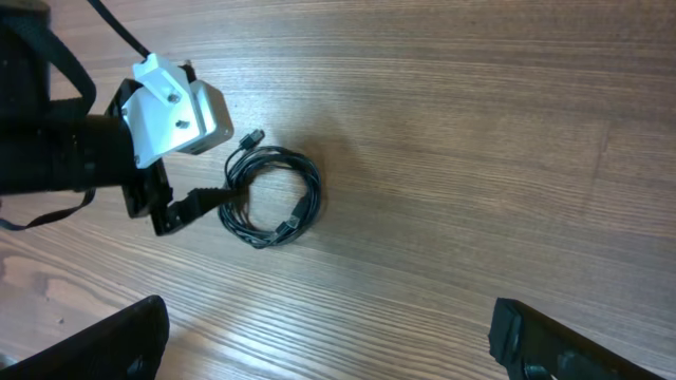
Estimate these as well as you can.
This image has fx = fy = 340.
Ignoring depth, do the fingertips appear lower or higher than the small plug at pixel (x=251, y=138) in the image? Lower
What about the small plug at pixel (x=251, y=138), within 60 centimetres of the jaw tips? Yes
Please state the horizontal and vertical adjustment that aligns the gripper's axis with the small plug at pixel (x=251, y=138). Left: 10.8 centimetres, down: 5.2 centimetres
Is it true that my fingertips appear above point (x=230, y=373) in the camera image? Yes
